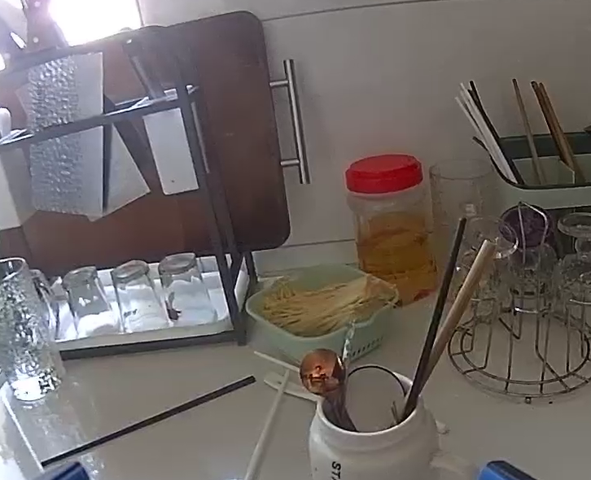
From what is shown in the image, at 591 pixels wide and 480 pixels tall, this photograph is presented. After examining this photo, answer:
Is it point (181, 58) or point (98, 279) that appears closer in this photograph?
point (181, 58)

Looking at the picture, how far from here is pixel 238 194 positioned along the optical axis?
73.3cm

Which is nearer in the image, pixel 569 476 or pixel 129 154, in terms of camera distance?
pixel 569 476

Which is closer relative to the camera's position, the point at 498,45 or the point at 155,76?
the point at 155,76

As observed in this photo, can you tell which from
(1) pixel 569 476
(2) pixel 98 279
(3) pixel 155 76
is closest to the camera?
(1) pixel 569 476

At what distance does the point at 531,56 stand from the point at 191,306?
536mm

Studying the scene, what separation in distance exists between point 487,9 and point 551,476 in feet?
1.772

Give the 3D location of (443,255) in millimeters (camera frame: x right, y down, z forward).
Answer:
(183, 17, 733)

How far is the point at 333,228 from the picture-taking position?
81.8cm

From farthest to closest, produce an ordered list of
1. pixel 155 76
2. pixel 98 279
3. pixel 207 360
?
1. pixel 98 279
2. pixel 207 360
3. pixel 155 76

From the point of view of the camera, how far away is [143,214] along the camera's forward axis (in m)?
0.752

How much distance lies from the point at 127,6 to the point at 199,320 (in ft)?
1.378

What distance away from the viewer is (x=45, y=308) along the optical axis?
2.222ft

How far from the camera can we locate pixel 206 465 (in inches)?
20.29

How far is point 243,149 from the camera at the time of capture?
72.5cm

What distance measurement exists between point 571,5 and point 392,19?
230mm

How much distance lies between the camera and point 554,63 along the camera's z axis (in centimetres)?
69.8

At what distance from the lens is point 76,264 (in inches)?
30.50

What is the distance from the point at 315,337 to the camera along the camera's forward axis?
618mm

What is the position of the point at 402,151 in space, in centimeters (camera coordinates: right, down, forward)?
(13.7, -11.6, 76.5)

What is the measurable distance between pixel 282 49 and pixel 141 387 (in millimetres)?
442

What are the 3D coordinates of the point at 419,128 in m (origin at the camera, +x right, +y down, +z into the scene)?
(0.157, -0.145, 0.750)

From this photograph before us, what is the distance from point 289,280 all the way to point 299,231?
0.140 metres
